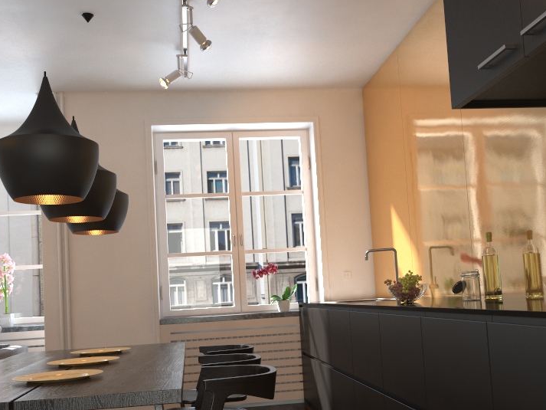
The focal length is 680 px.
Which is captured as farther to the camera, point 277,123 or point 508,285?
point 277,123

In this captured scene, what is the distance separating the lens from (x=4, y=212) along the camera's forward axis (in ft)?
21.7

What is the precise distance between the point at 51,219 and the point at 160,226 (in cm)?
256

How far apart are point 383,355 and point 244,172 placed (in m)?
54.5

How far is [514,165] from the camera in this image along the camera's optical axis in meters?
3.39

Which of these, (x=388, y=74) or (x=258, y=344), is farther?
(x=258, y=344)

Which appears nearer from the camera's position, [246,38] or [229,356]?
[229,356]

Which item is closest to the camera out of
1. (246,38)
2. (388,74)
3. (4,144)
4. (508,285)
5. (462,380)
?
(462,380)

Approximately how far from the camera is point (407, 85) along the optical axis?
498 centimetres

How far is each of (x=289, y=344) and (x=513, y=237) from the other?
112 inches

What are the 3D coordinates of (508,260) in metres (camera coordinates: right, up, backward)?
(1.22, -0.29, -3.47)

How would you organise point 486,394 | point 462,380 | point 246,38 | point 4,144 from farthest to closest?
point 246,38 > point 4,144 > point 462,380 > point 486,394

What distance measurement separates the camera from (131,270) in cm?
576

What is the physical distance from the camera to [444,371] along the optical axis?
251 centimetres

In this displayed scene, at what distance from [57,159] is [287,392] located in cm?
372

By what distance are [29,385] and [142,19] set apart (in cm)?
266

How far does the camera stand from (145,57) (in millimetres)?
5157

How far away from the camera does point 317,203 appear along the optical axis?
605cm

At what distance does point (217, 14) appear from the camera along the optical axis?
4.45m

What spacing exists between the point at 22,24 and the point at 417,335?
324 cm

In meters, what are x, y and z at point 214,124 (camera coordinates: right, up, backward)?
(-0.52, 0.70, -6.02)

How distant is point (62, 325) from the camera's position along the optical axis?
18.3 feet

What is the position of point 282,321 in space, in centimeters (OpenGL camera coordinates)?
(9, -101, -585)
